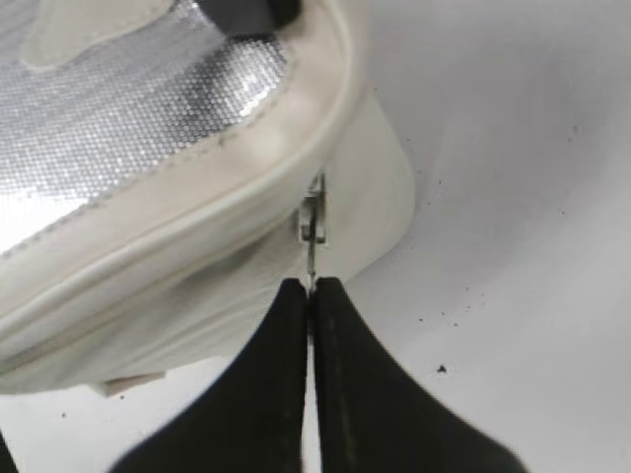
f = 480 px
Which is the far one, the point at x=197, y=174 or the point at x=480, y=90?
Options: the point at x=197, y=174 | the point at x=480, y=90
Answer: the point at x=480, y=90
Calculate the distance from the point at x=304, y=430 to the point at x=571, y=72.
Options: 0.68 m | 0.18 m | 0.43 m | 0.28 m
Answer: 0.18 m
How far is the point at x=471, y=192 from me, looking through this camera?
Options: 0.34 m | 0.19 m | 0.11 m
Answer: 0.19 m
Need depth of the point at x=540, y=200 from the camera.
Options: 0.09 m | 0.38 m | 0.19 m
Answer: 0.19 m
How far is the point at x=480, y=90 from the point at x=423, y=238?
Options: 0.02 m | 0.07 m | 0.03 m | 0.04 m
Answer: 0.07 m
